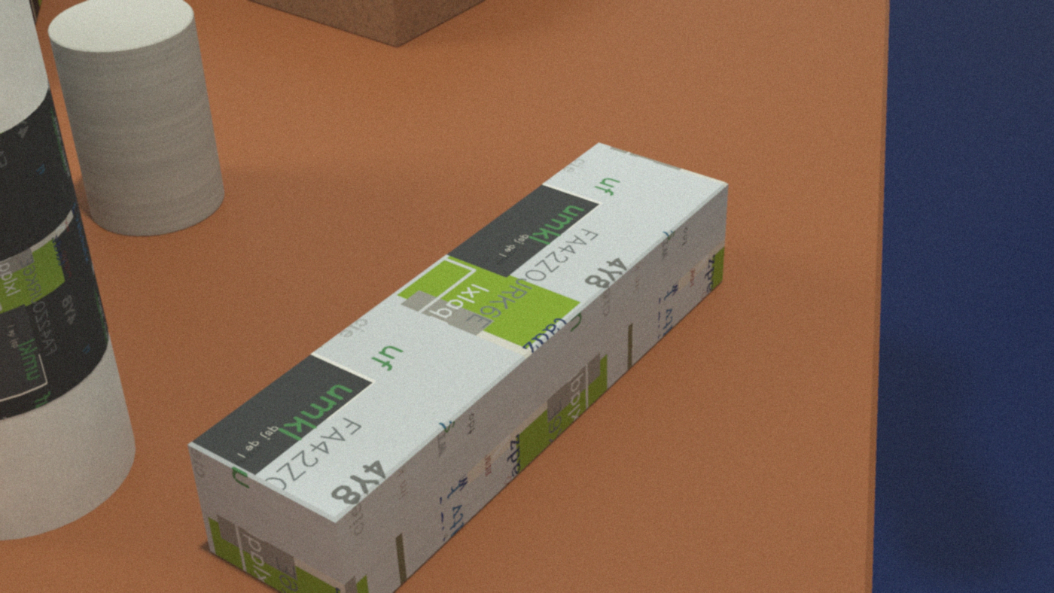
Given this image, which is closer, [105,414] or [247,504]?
[247,504]

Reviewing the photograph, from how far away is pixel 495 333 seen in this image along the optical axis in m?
0.387

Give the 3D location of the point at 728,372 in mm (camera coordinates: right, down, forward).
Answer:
(61, 23, 432)

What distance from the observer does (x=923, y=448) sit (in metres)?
1.560

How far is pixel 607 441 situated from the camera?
0.408m

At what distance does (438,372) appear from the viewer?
37.4cm

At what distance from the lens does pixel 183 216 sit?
50.6cm

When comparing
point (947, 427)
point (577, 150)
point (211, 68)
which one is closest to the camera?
point (577, 150)

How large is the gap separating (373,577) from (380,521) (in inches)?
0.62

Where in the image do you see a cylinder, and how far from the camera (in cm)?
(138, 114), 47.9 cm

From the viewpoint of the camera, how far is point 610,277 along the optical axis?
0.408 metres

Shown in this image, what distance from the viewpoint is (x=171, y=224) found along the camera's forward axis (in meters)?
0.505

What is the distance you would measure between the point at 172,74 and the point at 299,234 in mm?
70

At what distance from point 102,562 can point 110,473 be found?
0.028 m

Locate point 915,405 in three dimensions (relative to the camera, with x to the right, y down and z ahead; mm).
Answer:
(441, 124, 1622)

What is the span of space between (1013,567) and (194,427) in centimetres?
117.2

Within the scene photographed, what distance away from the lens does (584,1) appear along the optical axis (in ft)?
2.181

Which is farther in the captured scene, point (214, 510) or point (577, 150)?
point (577, 150)
